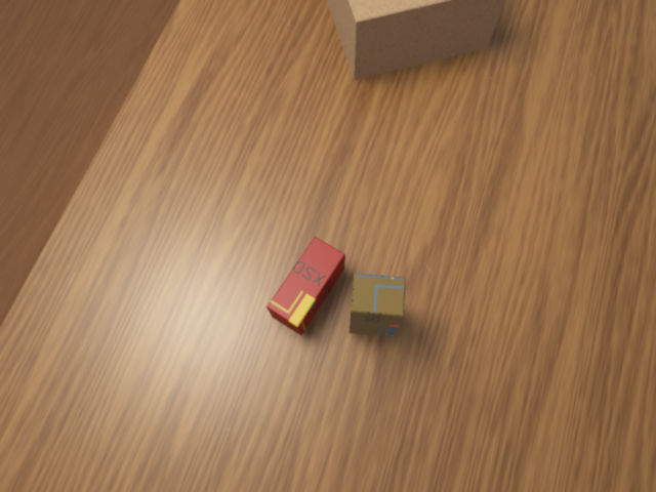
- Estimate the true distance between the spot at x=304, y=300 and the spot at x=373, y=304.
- 60 millimeters.
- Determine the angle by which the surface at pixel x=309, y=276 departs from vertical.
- 90 degrees.
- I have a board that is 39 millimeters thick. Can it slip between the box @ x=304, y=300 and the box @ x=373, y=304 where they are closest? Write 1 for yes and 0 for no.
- 0
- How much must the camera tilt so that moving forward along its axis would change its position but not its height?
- 71 degrees.
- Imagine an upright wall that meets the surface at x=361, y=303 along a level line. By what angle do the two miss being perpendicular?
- 0 degrees.
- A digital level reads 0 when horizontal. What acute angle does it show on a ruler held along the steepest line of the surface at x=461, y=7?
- 90 degrees.
